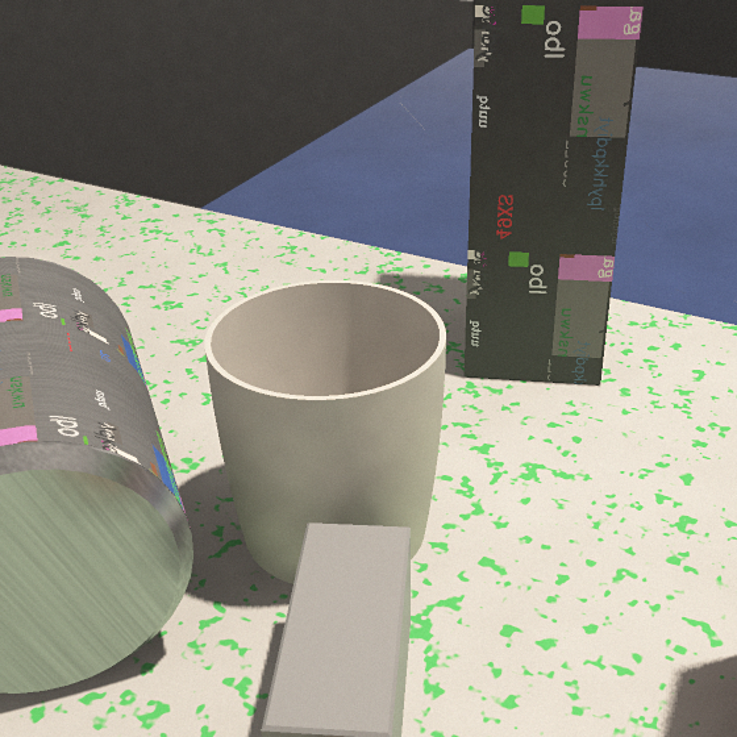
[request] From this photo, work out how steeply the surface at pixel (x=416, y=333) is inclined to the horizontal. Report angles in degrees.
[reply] 89
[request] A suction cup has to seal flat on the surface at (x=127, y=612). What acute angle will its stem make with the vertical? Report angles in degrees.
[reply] 90
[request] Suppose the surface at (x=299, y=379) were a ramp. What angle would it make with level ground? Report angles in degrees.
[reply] 86
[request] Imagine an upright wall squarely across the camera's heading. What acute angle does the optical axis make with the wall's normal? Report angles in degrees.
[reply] 31
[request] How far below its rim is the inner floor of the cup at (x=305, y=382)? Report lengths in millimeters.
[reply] 64
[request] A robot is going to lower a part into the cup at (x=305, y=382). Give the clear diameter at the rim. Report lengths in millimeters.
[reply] 61
